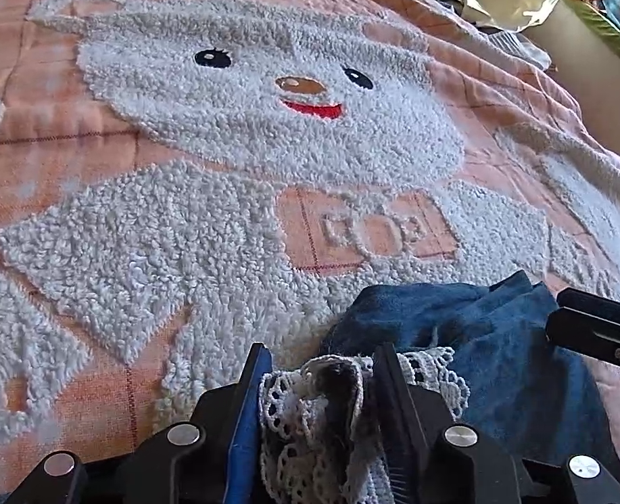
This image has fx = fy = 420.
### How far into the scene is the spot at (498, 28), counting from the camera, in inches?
50.8 inches

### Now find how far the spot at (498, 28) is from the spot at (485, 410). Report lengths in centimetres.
159.8 centimetres

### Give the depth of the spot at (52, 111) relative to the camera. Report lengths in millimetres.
161 millimetres

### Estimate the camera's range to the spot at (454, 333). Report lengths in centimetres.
15.0 centimetres

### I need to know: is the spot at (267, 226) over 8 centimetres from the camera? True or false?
true

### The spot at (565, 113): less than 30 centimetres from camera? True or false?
false

